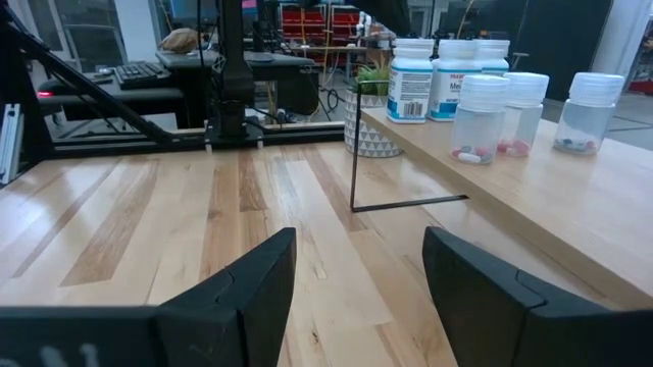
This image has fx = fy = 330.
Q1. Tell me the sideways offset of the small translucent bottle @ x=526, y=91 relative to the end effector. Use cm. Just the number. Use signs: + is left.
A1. -13.9

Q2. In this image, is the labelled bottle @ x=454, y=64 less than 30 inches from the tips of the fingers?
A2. yes

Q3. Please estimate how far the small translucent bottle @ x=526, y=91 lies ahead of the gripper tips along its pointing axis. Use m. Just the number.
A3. 0.164

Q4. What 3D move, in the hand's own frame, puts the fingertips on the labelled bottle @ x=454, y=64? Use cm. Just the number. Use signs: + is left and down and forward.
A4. (-12.5, -5.4, 29.0)

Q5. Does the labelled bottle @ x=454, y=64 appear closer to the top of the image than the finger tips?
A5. yes

